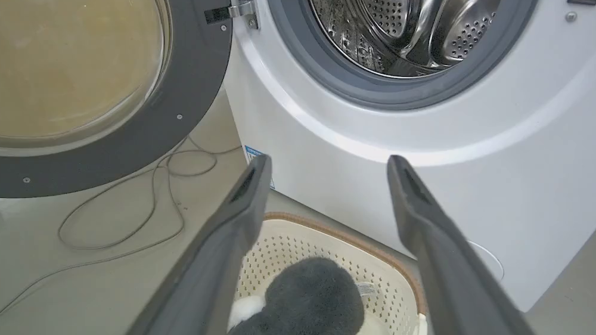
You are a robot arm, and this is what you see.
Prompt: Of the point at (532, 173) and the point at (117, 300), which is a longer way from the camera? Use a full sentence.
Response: As for the point at (532, 173) and the point at (117, 300), the farther away is the point at (117, 300).

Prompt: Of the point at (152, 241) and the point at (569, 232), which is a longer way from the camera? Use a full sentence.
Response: As for the point at (152, 241) and the point at (569, 232), the farther away is the point at (152, 241).

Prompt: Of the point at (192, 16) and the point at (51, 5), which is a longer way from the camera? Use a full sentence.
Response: As for the point at (192, 16) and the point at (51, 5), the farther away is the point at (192, 16).

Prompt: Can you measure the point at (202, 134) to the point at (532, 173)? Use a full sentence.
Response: Taking depth into account, the point at (202, 134) and the point at (532, 173) are 0.932 metres apart.

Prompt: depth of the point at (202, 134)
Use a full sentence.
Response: The camera sees the point at (202, 134) at a depth of 1.020 metres.

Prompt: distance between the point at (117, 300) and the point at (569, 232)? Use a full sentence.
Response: The 3D distance between the point at (117, 300) and the point at (569, 232) comes to 0.739 metres.

